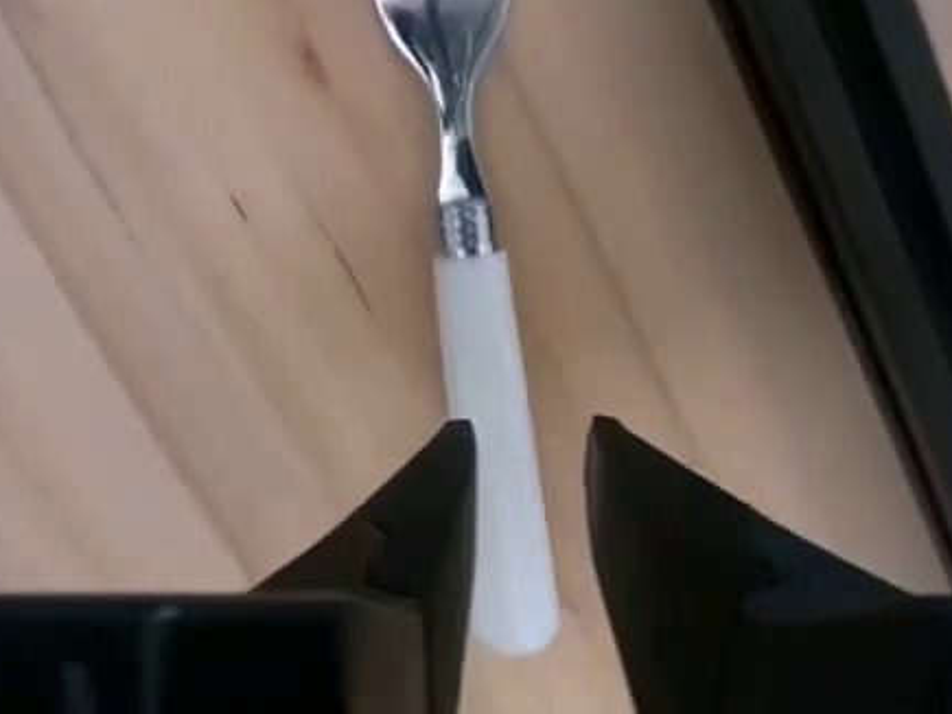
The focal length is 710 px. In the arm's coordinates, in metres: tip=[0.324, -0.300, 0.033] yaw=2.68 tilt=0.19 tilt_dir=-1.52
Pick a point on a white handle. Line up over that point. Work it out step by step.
White handle: at (491, 419)
Going straight down, the gripper lands at: (538, 399)
Gap right in the picture ≈ -0.008 m
Gap up in the picture ≈ -0.002 m
Picture right, in the arm's axes = (cos(yaw), sin(yaw)) = (cos(2.68), sin(2.68)) = (-0.895, 0.445)
Picture up, in the arm's axes = (-sin(yaw), cos(yaw)) = (-0.445, -0.895)
Move = gap right × picture right + gap up × picture up = -0.008 × (-0.895, 0.445) + (-0.002) × (-0.445, -0.895) = (0.008, -0.002) m
Goal = tip + move = (0.324, -0.300) + (0.008, -0.002) = (0.332, -0.302) m
Distance to move = √(0.008² + (-0.002)²) = 0.008 m
Lined up already (within 0.02 m)? 0.008 < 0.02, so yes
